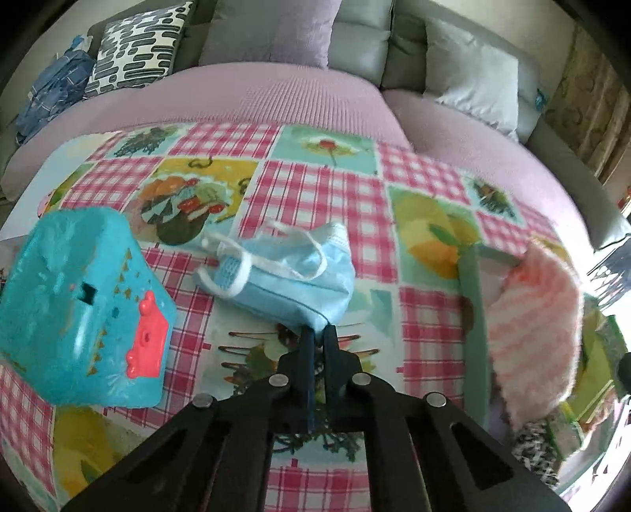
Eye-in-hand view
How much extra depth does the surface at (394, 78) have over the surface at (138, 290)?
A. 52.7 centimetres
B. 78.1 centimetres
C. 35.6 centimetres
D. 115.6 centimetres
A
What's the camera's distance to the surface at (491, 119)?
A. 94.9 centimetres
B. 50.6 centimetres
B
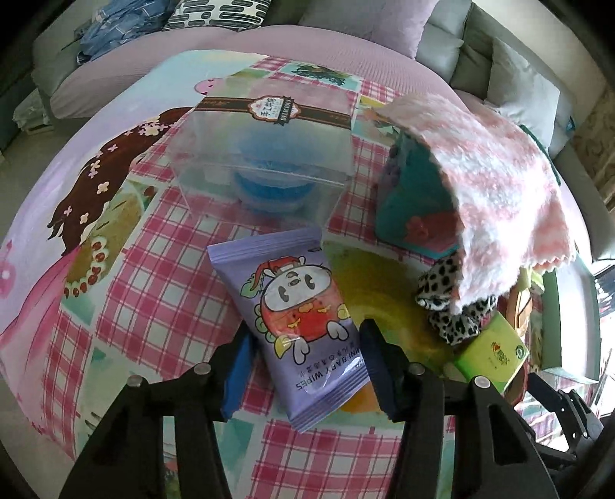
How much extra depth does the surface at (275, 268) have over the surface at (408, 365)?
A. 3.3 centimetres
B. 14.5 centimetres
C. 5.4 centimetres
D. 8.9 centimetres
A
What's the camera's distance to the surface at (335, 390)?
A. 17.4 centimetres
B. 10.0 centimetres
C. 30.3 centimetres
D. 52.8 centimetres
B
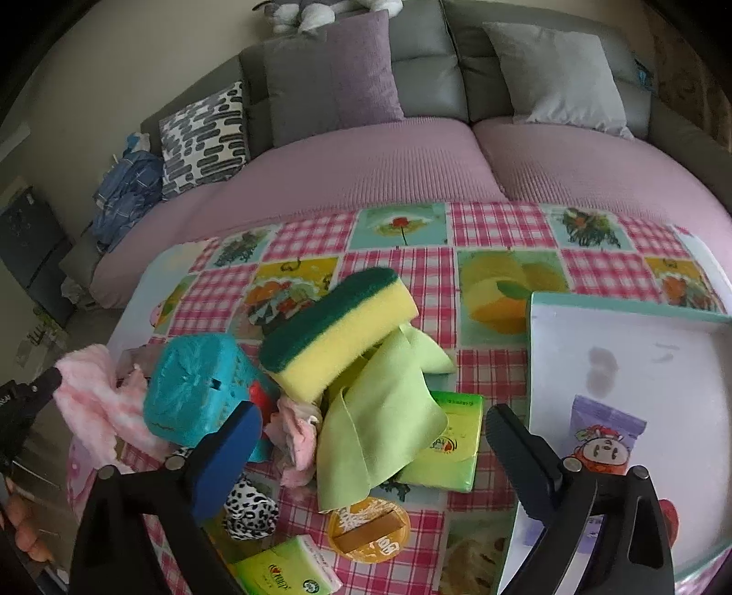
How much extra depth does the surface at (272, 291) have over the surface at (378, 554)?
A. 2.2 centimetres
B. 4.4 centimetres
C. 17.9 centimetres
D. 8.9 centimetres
C
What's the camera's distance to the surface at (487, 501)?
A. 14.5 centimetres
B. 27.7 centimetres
A
